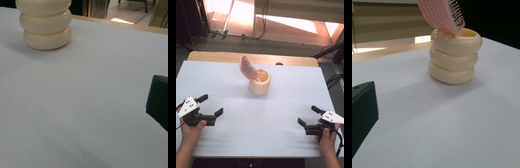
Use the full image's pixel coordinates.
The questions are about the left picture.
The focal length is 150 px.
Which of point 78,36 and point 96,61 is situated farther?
point 78,36

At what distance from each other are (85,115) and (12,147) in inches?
3.27

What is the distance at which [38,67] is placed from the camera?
0.249 metres

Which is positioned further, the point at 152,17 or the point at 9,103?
the point at 152,17

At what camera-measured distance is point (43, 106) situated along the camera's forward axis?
18.2 cm

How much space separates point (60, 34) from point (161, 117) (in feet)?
0.822

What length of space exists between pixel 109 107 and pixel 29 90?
0.357 ft

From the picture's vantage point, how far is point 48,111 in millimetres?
176

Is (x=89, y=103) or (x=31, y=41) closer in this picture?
(x=89, y=103)

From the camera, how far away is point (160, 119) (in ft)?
0.257

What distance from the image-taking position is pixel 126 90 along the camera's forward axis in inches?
8.35

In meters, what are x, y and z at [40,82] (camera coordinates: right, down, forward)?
(-0.065, -0.003, 0.219)

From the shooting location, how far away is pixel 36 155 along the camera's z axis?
0.443 ft

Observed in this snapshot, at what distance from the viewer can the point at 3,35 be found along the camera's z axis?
14.13 inches

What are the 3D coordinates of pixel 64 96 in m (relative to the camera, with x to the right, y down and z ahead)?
(-0.025, 0.017, 0.197)

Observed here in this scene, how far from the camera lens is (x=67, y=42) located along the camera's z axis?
0.311m

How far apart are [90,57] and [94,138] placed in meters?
0.164

